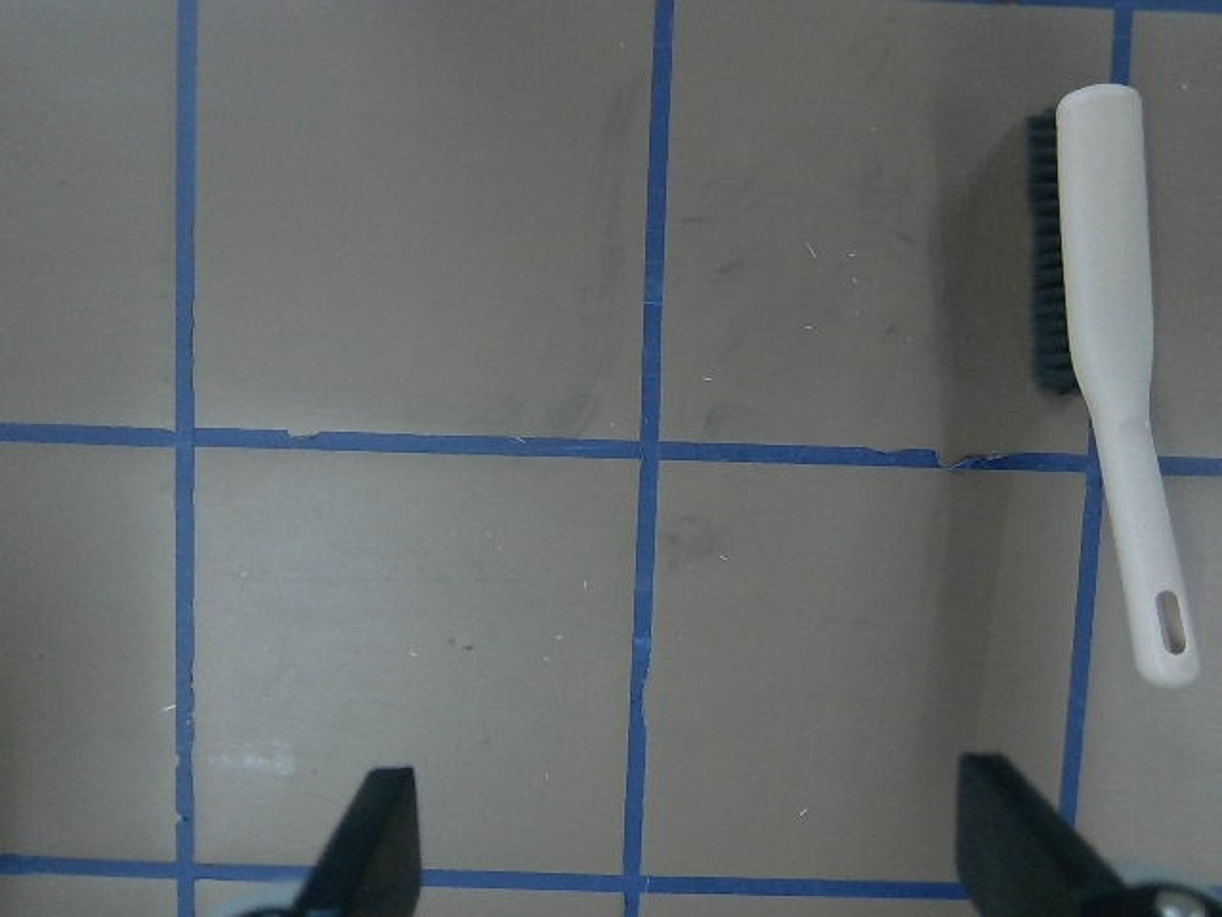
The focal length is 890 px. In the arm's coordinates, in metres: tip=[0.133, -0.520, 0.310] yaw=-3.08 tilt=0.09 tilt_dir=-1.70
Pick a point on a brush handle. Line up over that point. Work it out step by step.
Brush handle: at (1100, 144)
Spot straight below the gripper: (633, 563)
Gap right in the picture ≈ 0.216 m
Gap up in the picture ≈ 0.194 m
Picture right, in the arm's axes = (cos(yaw), sin(yaw)) = (cos(-3.08), sin(-3.08)) = (-0.998, -0.062)
Picture up, in the arm's axes = (-sin(yaw), cos(yaw)) = (0.062, -0.998)
Move = gap right * picture right + gap up * picture up = 0.216 * (-0.998, -0.062) + 0.194 * (0.062, -0.998) = (-0.204, -0.207) m
Target = tip + move = (0.133, -0.520) + (-0.204, -0.207) = (-0.071, -0.727) m
Length of the move = sqrt((-0.204)^2 + (-0.207)^2) = 0.291 m
Lined up before moving (within 0.02 m)? 0.291 >= 0.02, so no
